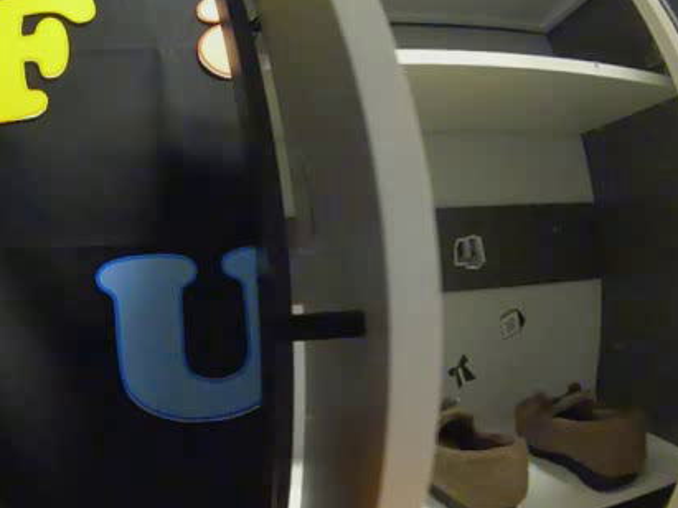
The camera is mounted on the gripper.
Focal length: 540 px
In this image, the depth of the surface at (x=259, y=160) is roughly 0.402m.
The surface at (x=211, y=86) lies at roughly 0.880m from the camera.
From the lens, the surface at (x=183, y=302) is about 0.841m away.
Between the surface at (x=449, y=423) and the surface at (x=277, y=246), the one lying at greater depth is the surface at (x=449, y=423).
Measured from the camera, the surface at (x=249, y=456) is 0.857m away.
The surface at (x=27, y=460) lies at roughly 0.732m from the camera.
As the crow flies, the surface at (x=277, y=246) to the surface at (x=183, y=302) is 0.508m.
